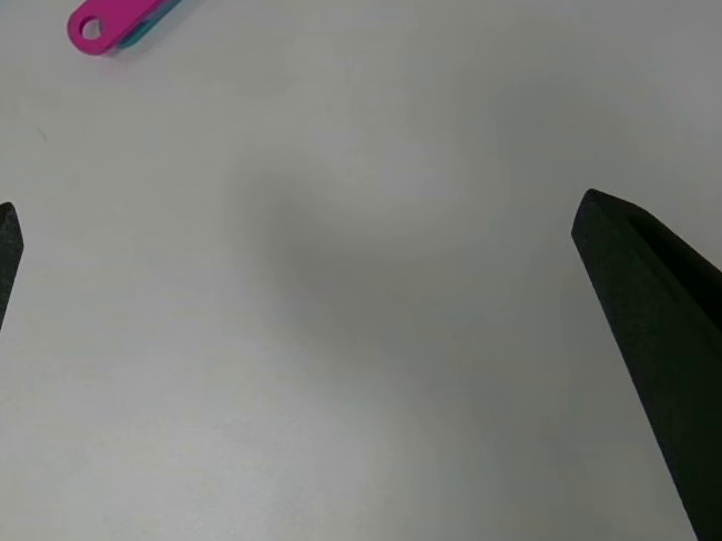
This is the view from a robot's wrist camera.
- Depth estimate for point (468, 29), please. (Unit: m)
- Estimated at 0.269 m.
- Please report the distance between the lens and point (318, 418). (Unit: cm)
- The depth is 25.3 cm.
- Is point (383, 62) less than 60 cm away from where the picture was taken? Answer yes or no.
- Yes
